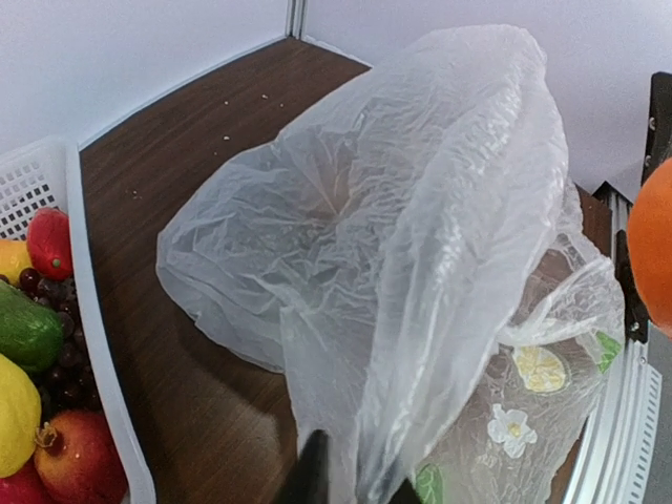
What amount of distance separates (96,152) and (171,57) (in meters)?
0.20

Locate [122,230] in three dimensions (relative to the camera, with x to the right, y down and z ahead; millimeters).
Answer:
(-236, -34, 323)

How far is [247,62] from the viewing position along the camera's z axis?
1.767 ft

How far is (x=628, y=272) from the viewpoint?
39.6cm

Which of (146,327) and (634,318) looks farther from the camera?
(634,318)

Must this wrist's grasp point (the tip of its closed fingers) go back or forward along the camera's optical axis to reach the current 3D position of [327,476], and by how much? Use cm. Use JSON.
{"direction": "back", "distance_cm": 2.4}

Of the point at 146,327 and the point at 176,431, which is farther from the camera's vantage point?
the point at 146,327

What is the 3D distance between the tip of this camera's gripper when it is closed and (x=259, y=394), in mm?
196

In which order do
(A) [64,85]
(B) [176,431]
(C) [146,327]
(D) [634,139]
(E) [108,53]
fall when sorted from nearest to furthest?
1. (B) [176,431]
2. (C) [146,327]
3. (A) [64,85]
4. (E) [108,53]
5. (D) [634,139]

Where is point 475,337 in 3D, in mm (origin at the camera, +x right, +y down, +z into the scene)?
(33, 19, 85)

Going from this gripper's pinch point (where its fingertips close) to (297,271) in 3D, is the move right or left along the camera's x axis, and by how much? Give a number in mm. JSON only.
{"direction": "left", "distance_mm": 25}

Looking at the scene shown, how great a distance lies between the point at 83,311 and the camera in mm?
174

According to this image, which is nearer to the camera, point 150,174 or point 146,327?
point 146,327

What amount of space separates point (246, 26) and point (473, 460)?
715mm

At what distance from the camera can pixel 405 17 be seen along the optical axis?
52.8 cm

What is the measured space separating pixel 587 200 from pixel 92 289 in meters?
0.67

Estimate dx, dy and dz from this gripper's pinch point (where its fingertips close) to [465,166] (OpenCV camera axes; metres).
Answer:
(0.034, -0.081, 0.002)

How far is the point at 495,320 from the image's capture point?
0.287 ft

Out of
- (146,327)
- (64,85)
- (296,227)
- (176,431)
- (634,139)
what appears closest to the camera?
(296,227)

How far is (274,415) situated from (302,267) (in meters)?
0.15

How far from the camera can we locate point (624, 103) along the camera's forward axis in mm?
406

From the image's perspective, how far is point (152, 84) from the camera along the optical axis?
45.3 centimetres

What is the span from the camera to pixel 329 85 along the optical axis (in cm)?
52.9

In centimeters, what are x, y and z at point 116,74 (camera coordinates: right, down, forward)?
(-32.8, -27.0, 38.4)

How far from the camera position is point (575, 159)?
1.716ft

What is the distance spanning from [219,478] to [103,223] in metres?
0.28
